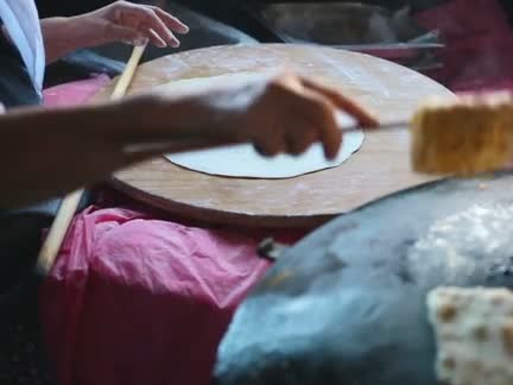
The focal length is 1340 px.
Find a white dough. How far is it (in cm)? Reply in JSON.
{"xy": [246, 152], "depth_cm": 253.8}
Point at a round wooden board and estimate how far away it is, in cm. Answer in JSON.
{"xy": [298, 190], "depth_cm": 240.6}
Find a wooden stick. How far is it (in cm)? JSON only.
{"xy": [76, 195], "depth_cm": 240.0}
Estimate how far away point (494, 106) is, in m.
1.77
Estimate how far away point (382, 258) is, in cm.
182.4
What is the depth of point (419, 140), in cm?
177.7
